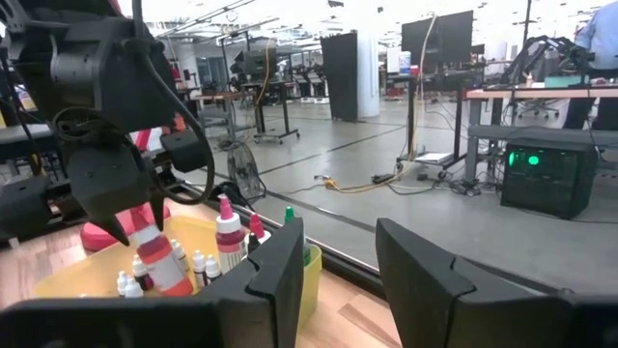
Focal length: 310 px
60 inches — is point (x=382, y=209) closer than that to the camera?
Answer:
no
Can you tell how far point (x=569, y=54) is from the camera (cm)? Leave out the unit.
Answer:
207.9
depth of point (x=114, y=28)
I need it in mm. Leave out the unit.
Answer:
207
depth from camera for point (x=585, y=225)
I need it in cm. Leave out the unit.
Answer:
205.2
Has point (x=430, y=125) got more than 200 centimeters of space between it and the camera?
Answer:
yes
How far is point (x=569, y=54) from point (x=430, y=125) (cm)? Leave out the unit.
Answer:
252.8
